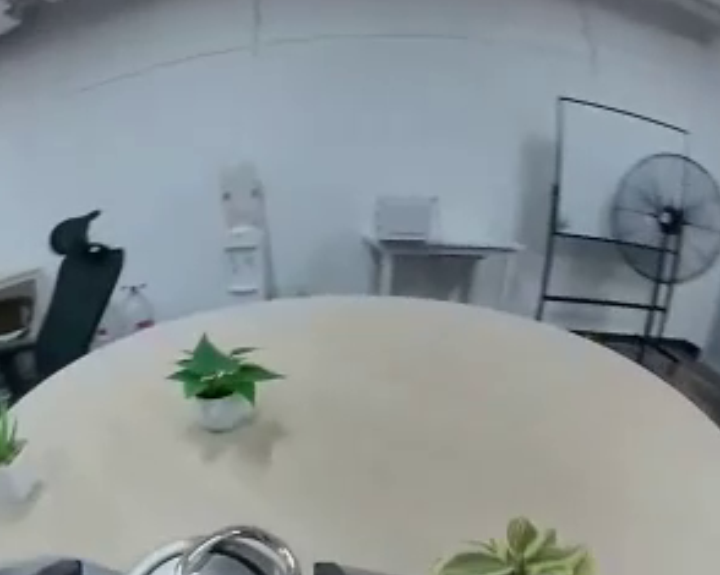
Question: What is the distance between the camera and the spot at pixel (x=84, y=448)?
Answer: I'd say 28.9 cm.

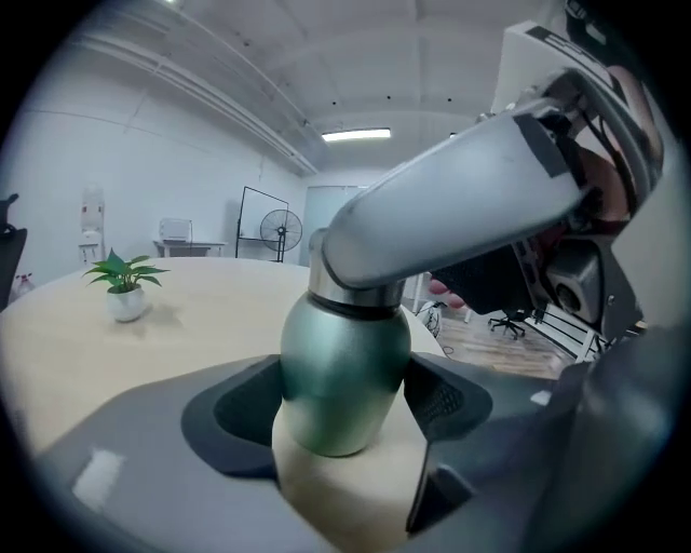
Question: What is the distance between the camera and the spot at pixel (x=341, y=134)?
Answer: I'd say 224.1 cm.

